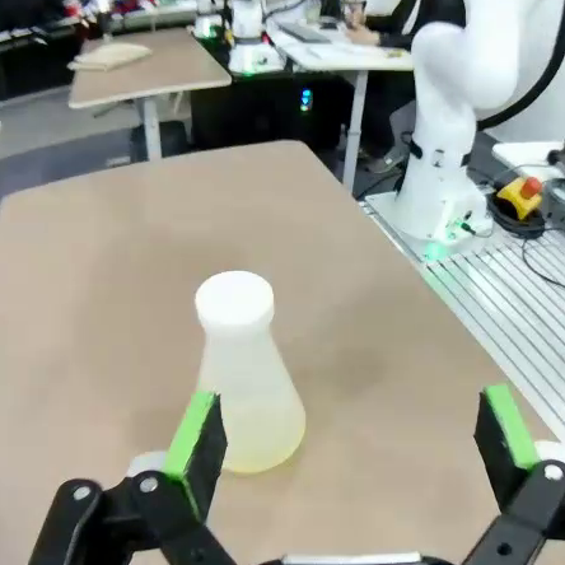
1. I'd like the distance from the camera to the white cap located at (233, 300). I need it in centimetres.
29.3 cm
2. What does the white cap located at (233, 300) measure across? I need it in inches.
2.0 in
